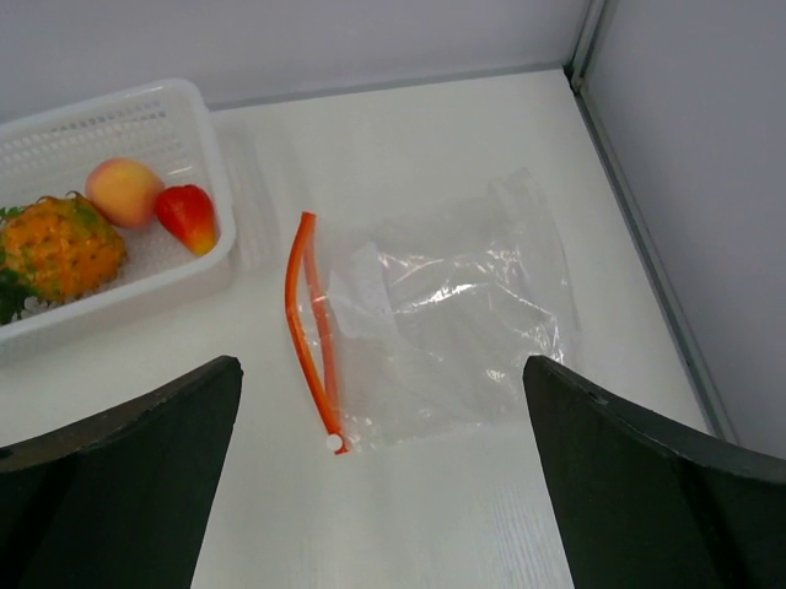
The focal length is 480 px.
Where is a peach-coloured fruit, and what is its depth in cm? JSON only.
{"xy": [124, 189], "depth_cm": 50.4}
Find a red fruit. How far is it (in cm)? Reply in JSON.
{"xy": [184, 207], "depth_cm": 51.7}
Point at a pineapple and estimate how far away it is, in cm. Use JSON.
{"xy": [62, 250], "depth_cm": 45.4}
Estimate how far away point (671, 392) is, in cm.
45.8
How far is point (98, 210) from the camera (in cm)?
50.2
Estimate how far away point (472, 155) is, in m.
0.60
